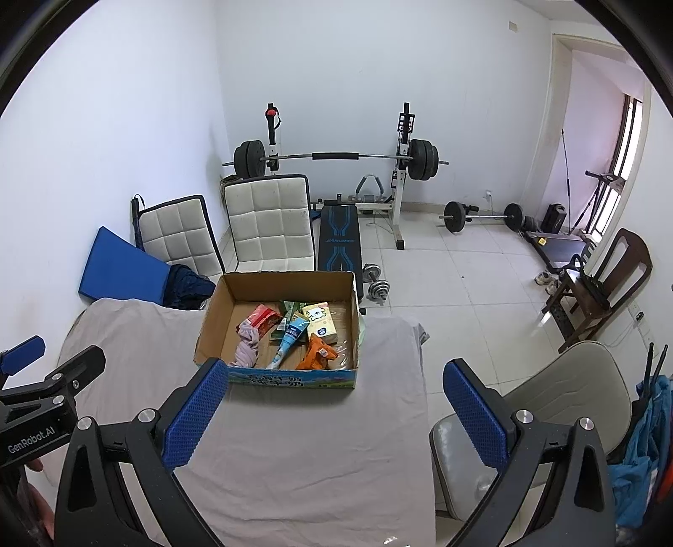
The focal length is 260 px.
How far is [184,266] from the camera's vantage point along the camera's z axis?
1134 millimetres

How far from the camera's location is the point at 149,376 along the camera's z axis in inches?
20.60

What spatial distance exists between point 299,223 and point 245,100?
1.422 meters

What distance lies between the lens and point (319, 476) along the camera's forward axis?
39.9cm

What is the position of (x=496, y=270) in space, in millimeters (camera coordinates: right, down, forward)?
(1309, -112, 1816)

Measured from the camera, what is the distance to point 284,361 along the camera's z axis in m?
0.577

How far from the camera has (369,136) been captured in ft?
6.178

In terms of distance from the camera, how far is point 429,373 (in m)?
1.258

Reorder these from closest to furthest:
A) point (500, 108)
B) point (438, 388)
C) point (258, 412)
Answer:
point (258, 412), point (438, 388), point (500, 108)

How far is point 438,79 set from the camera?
4.794 ft

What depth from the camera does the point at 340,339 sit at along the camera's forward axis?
614mm

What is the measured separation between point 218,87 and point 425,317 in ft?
7.836

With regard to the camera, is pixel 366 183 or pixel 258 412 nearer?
pixel 258 412

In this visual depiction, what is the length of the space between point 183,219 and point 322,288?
832 mm

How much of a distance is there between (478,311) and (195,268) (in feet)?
5.635

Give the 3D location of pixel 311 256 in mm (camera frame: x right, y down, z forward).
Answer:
(-120, -144, 1300)

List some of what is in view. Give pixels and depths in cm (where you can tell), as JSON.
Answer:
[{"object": "open cardboard box", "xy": [214, 319], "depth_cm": 57.0}, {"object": "orange packet", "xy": [317, 358], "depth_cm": 53.0}, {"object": "blue tube", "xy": [290, 341], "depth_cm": 56.2}, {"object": "yellow pack", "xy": [321, 322], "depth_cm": 59.1}, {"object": "grey chair", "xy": [568, 391]}, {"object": "pink rolled cloth", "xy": [247, 344], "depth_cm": 54.8}]

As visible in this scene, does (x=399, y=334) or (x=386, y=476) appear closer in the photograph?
(x=386, y=476)
